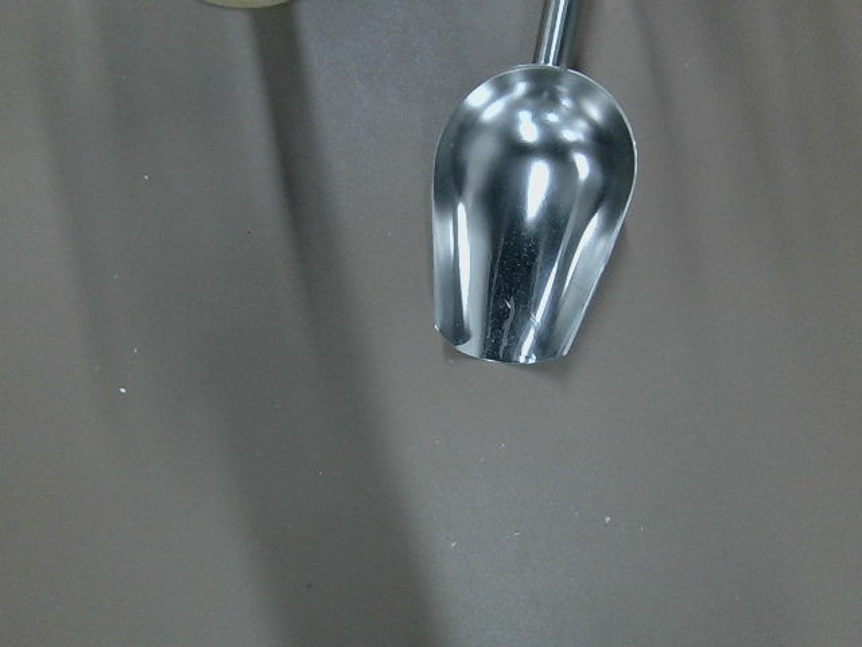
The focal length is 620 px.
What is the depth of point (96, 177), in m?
0.346
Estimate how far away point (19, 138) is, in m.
0.347
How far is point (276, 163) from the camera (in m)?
0.342
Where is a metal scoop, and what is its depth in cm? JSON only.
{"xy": [532, 241], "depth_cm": 31.4}
